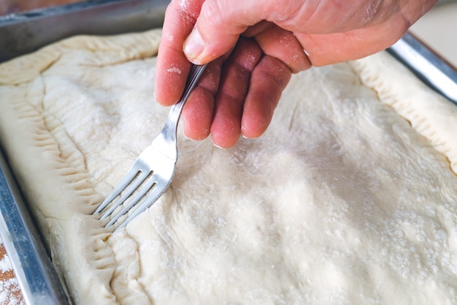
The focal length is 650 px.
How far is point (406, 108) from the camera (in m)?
0.459
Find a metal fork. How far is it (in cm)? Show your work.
Pixel: (149, 167)
Edge pixels: (115, 229), (204, 65)
Size in the image = √((204 - 115)² + (229 - 65)²) = 187 px
Real size ≈ 11.0 cm
Depth = focal length · real size / size in the image = 650 · 11.0 / 187 = 38.2 cm
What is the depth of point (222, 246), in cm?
36.5
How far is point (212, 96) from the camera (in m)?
0.402
